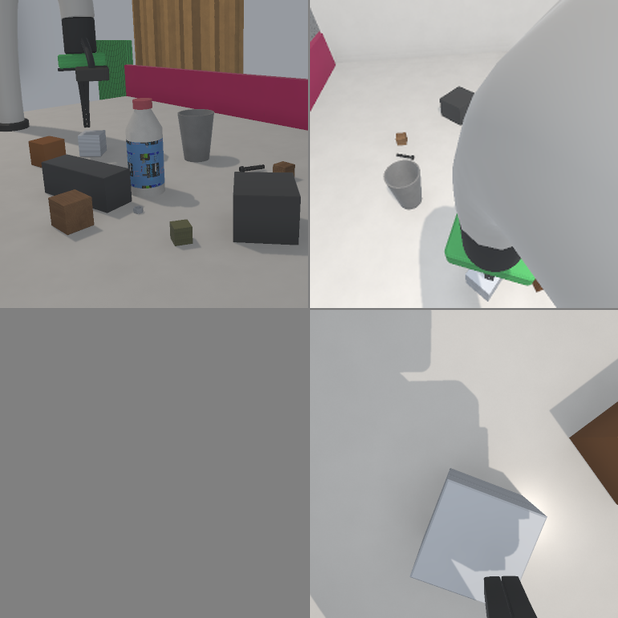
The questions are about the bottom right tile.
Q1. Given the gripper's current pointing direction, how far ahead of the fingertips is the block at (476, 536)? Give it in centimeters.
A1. 1.1 centimeters

